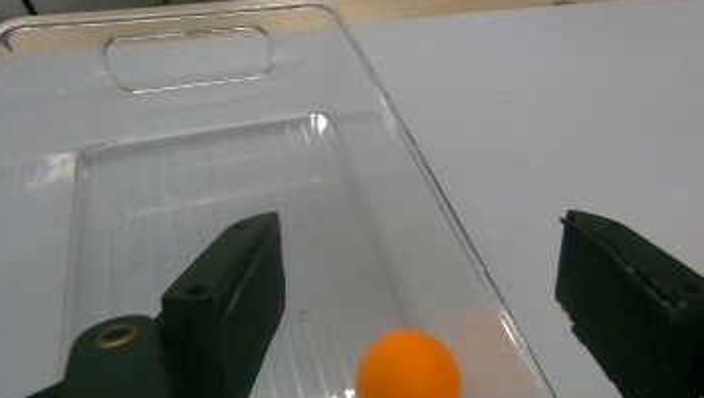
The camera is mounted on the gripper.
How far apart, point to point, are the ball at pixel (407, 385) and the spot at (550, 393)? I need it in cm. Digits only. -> 5.0
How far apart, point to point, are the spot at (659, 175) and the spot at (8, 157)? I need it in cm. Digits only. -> 40.1
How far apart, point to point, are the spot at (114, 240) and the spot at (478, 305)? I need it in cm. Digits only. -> 18.4
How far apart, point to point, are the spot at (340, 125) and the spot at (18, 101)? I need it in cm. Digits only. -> 16.9
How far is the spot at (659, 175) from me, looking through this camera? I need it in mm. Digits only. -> 277
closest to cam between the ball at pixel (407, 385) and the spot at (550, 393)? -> spot at (550, 393)
